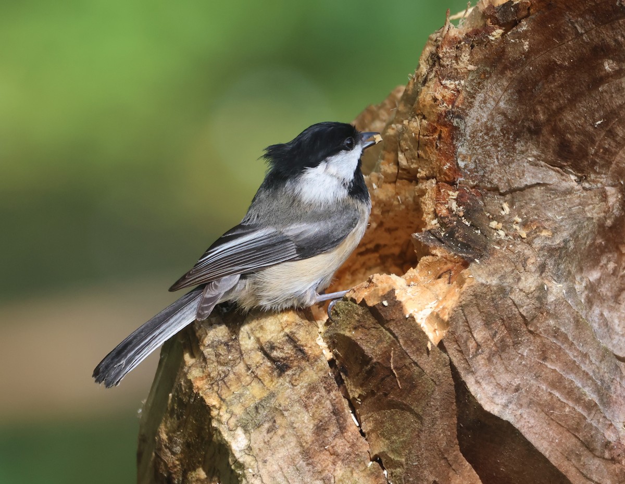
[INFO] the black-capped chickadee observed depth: 10.9 inches
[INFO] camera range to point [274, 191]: 11.4 inches
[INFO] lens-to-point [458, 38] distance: 9.5 inches
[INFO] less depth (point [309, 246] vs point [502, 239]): point [502, 239]
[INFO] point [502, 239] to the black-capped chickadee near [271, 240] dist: 3.2 inches
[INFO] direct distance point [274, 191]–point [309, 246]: 1.0 inches
